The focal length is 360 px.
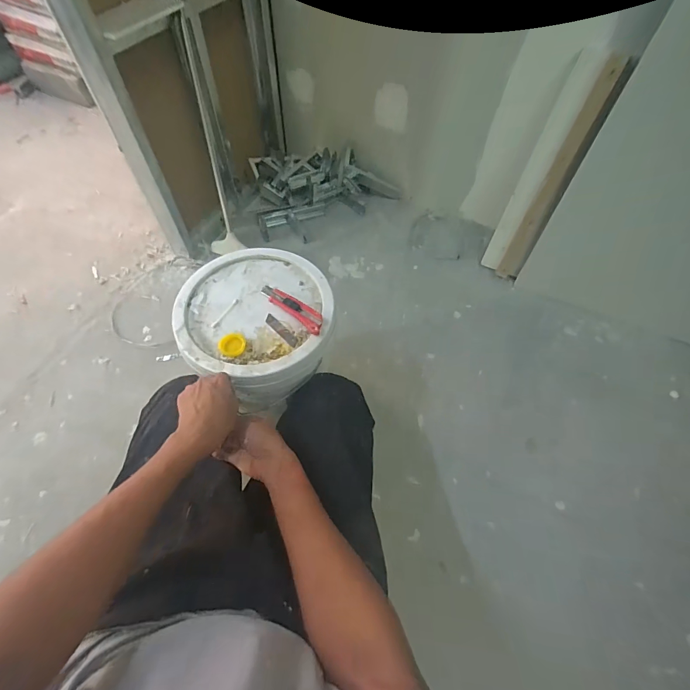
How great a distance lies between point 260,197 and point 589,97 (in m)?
0.989

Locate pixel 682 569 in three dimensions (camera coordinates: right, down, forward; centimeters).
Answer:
(64.4, 42.9, 69.0)

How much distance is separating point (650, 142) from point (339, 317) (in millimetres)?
1021

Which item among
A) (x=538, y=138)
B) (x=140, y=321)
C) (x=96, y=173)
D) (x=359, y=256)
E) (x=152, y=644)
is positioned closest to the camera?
(x=152, y=644)

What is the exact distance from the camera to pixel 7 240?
1216 millimetres

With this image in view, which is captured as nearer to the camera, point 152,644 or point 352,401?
point 152,644

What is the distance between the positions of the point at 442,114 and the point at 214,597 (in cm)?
131.7

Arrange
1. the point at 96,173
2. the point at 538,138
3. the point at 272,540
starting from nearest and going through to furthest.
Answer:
the point at 272,540 < the point at 538,138 < the point at 96,173

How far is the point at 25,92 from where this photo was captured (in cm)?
157.4

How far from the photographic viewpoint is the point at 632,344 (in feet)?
3.346

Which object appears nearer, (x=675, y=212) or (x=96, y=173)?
(x=675, y=212)

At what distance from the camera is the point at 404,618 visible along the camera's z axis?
73.3cm

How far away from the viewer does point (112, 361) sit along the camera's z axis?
0.986 meters

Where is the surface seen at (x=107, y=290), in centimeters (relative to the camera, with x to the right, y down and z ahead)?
(-74.2, -17.1, 113.3)

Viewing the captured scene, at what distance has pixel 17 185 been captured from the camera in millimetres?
1338

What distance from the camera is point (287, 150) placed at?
133.8 centimetres

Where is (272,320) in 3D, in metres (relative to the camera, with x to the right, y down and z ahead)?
(-0.130, -0.044, 0.654)

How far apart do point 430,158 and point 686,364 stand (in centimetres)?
96.8

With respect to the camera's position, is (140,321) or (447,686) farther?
(140,321)

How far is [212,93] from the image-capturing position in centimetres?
97.2

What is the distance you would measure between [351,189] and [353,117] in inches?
9.06

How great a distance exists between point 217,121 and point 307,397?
0.874 metres

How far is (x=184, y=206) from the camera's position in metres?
1.170
